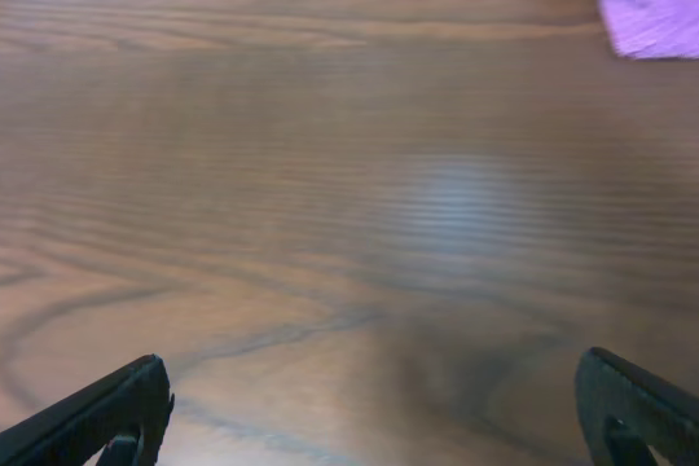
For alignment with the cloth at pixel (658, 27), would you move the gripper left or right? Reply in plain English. Measured against the claw, the cloth at pixel (658, 27) lies right.
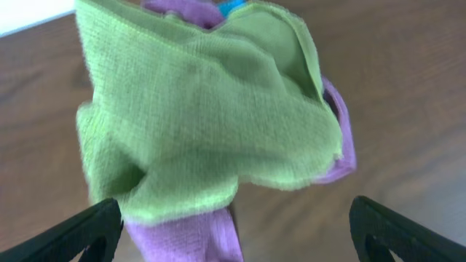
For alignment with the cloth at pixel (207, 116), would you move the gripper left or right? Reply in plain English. Measured against the claw, the cloth at pixel (207, 116) lies left.
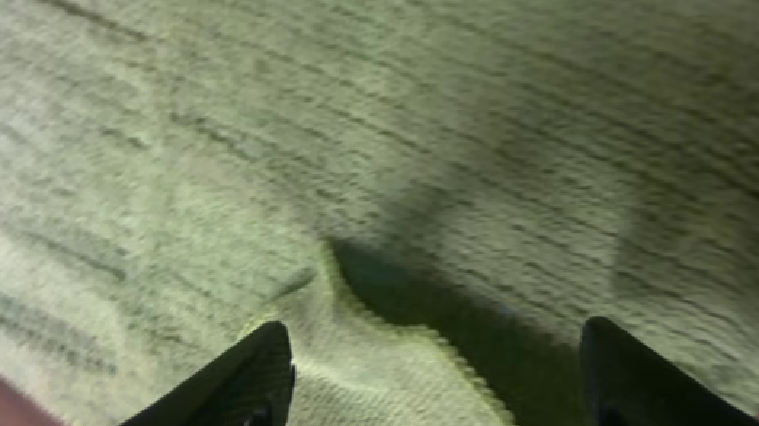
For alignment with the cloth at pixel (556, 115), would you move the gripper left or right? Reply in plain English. Measured against the claw, the cloth at pixel (556, 115) lies right.
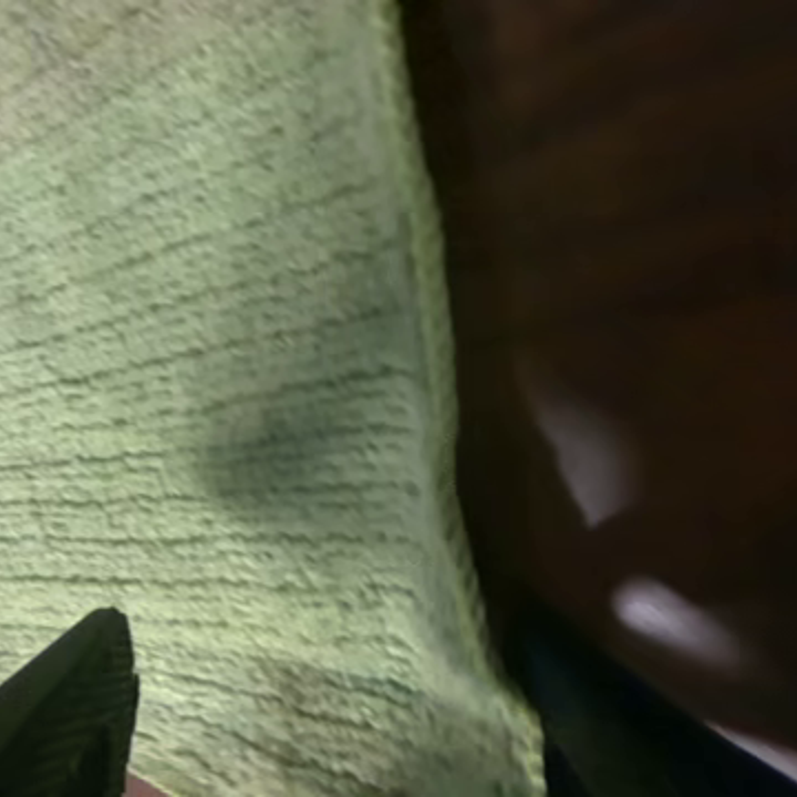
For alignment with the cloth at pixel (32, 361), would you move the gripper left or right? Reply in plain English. Measured against the claw, the cloth at pixel (32, 361) lies left.
